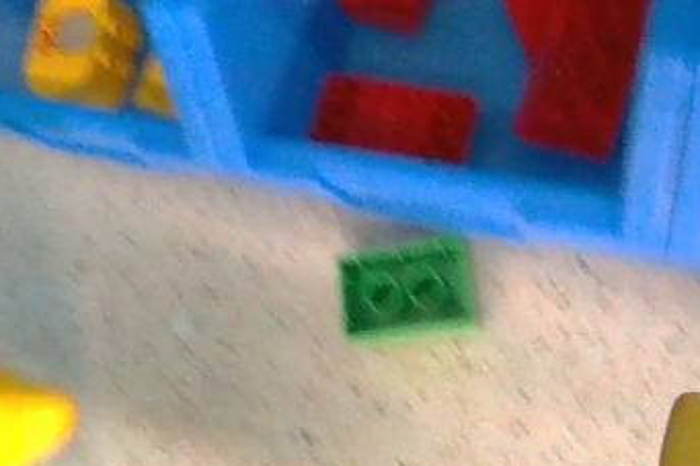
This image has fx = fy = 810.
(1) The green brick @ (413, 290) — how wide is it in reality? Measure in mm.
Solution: Approx. 33 mm
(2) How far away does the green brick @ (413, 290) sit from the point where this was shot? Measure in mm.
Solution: Approx. 293 mm
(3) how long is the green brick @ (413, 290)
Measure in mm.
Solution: Approx. 49 mm
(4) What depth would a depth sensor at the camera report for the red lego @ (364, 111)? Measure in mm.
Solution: Approx. 320 mm
